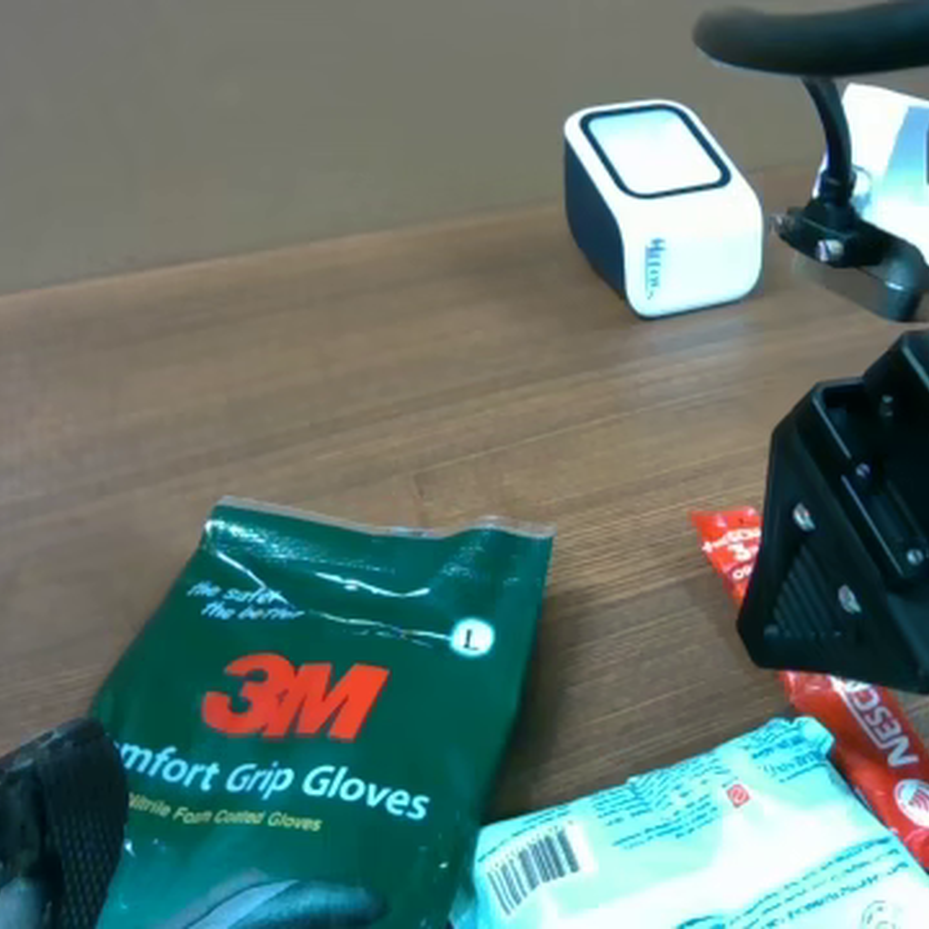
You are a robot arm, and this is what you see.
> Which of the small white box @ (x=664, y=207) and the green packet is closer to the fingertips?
Checking the green packet against the small white box, the one nearer my gripper is the green packet.
